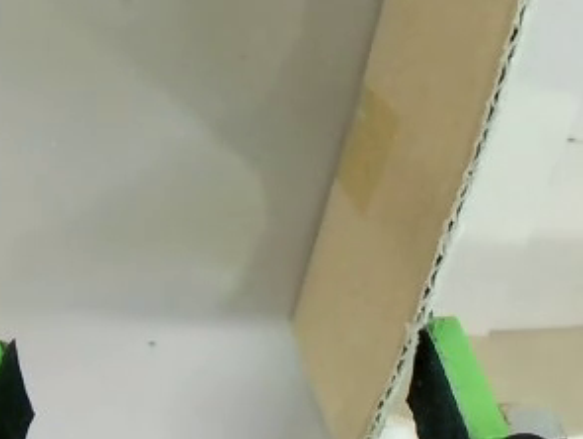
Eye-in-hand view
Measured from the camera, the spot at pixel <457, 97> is 9.3 inches away.
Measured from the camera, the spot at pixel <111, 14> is 10.9 inches away.
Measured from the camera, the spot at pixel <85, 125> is 11.7 inches away.
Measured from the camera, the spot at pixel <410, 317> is 9.8 inches away.
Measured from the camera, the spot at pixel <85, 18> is 10.8 inches away.
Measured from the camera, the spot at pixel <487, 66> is 8.6 inches away.
